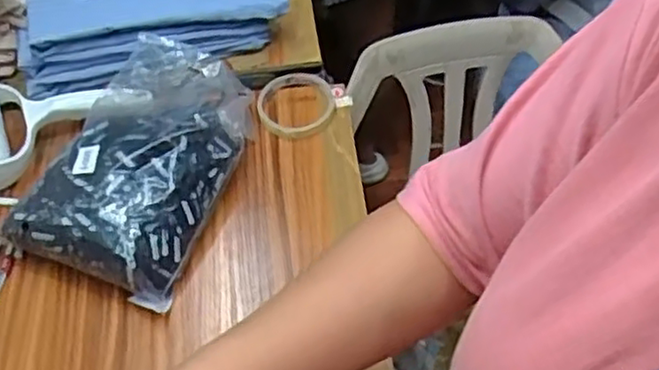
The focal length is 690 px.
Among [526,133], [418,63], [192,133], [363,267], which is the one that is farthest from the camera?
[418,63]

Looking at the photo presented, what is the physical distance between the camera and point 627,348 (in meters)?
0.236

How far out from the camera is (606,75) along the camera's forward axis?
0.939 feet

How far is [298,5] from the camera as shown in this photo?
81.7 centimetres

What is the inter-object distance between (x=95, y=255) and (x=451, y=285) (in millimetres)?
337

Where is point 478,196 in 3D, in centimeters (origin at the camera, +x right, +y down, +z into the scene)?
(7.9, 0.6, 36.3)

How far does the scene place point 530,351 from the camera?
26.7 centimetres

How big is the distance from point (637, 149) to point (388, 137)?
64.03 inches

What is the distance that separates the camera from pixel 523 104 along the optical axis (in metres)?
0.355

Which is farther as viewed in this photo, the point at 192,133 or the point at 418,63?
the point at 418,63

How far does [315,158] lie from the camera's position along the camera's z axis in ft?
2.404

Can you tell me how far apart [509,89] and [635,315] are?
2.897 feet

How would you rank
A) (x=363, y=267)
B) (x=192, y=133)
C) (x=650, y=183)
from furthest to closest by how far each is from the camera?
1. (x=192, y=133)
2. (x=363, y=267)
3. (x=650, y=183)

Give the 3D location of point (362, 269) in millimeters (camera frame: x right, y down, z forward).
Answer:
(18, 46, 378)

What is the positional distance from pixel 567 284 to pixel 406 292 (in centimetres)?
13.1

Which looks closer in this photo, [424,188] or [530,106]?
[530,106]

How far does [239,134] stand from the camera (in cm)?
70.3

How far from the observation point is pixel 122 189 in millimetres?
611

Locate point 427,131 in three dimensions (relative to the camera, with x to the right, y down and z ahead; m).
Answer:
(0.152, -0.083, 1.073)

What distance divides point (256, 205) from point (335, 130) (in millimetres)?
135

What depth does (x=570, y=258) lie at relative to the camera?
0.262 metres

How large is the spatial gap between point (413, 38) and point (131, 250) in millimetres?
560

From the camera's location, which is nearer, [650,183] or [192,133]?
[650,183]
